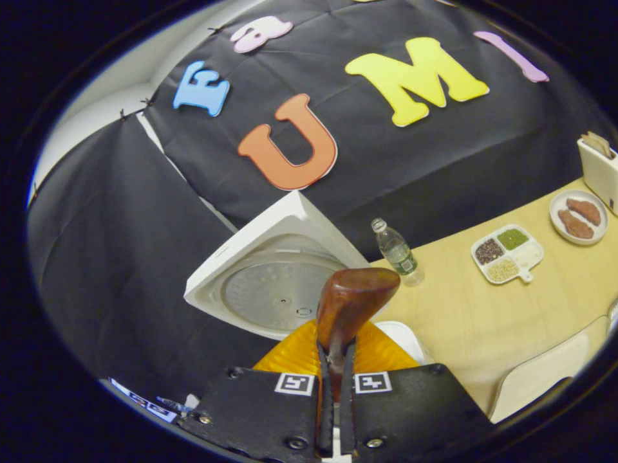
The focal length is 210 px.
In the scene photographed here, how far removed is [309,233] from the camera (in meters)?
0.179

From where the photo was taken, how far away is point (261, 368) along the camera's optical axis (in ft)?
0.247

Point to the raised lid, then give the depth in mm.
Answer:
(270,287), 236 mm

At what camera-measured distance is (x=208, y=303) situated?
250 millimetres

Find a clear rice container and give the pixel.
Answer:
[537,379]

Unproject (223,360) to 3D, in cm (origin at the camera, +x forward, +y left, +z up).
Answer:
(74.1, 43.5, -68.5)

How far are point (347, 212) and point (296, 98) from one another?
47.2 centimetres

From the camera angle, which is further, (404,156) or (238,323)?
(404,156)

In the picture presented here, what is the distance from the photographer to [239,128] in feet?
2.059

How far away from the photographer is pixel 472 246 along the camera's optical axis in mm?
420

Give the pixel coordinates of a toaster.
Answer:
(607, 171)

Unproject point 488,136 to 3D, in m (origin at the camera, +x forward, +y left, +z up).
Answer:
(0.366, -0.510, 0.330)

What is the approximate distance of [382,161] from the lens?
56.2 centimetres

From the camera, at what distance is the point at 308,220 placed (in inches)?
6.65

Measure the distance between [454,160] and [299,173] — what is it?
0.500 metres

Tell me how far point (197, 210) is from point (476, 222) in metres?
0.958

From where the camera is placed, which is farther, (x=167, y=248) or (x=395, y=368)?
(x=167, y=248)

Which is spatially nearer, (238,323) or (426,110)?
(238,323)

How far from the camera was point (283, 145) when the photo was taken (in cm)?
62.8

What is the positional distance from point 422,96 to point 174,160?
936 millimetres

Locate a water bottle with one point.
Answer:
(396,251)
